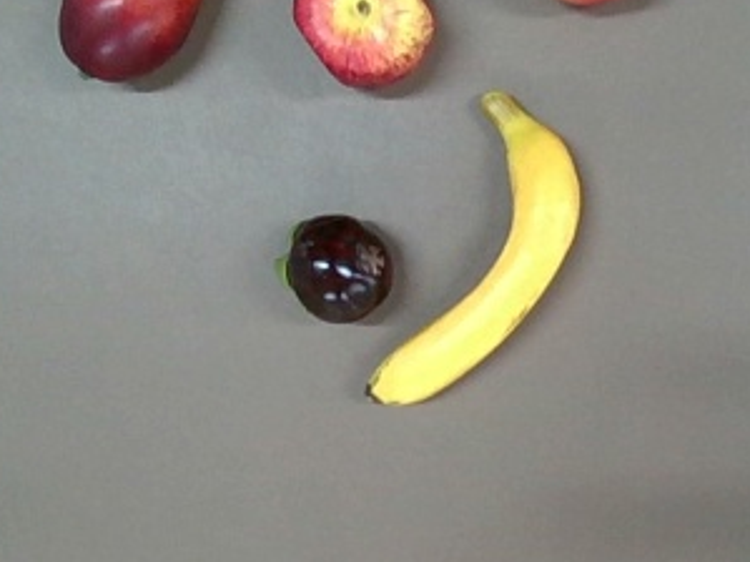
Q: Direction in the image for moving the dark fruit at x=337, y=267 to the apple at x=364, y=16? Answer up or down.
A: Up
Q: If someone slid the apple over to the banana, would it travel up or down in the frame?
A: Down
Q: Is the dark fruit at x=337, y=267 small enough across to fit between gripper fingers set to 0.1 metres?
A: Yes
